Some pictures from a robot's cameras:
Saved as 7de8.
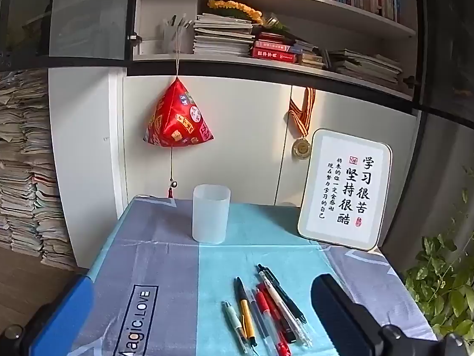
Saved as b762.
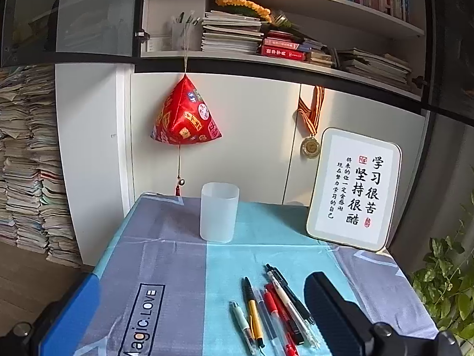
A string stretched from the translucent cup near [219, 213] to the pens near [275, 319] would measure 21.0 cm.
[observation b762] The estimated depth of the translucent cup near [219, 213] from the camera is 46.0 cm.
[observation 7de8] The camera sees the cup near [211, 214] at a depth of 46.7 cm.
